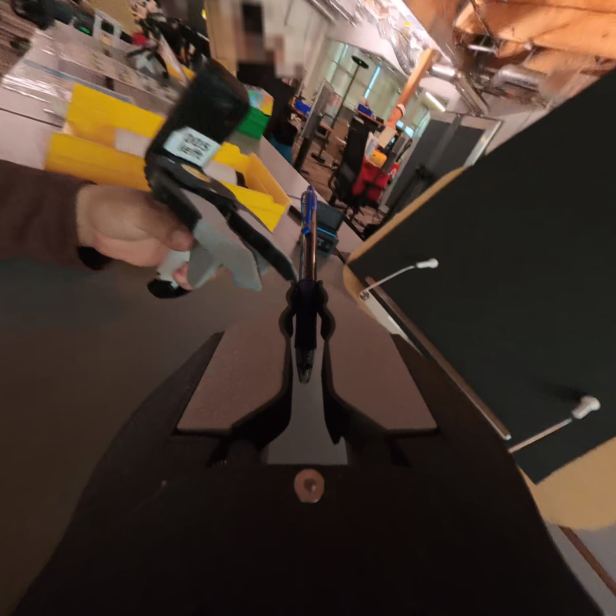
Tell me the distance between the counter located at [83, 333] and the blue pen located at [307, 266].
The direct distance between the counter located at [83, 333] and the blue pen located at [307, 266] works out to 22.4 centimetres.
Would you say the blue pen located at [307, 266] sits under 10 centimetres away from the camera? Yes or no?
no
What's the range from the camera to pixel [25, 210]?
The scene depth at pixel [25, 210] is 22.5 centimetres.
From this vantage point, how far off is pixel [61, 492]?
Seen from the camera, pixel [61, 492] lies at a depth of 15.9 centimetres.
